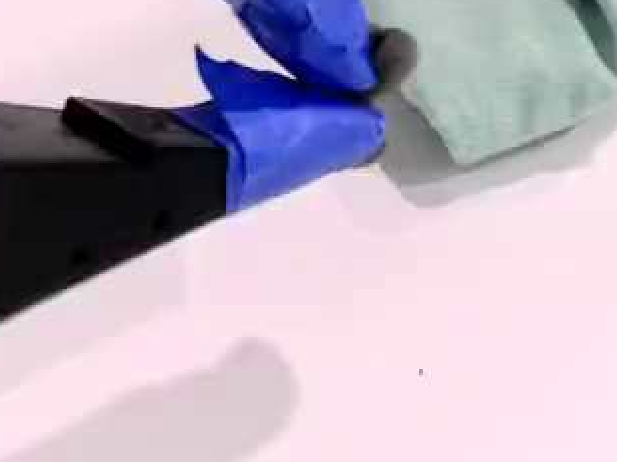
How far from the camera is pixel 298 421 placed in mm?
105

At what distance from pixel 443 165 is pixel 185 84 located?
0.053 metres

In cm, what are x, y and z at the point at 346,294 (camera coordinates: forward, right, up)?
(11.6, 0.6, -0.9)

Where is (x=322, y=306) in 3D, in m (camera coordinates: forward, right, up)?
(0.115, 0.002, -0.011)

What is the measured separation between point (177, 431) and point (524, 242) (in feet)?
0.183

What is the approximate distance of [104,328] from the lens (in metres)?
0.118

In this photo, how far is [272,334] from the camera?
0.372 feet

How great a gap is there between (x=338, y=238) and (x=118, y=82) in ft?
0.191

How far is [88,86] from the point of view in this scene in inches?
5.98

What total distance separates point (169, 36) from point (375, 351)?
0.274ft

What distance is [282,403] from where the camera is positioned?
0.107 metres

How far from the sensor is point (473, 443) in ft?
0.327

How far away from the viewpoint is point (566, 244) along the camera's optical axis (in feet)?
0.382

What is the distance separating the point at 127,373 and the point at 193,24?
0.256 ft

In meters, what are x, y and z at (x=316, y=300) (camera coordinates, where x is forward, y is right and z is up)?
(0.116, 0.001, -0.010)

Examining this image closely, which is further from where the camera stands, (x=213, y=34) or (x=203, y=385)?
(x=213, y=34)

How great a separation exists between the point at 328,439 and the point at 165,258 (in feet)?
0.128

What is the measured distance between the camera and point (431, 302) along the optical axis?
0.372 ft

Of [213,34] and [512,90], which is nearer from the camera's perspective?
[512,90]

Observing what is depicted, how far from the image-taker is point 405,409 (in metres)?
0.104
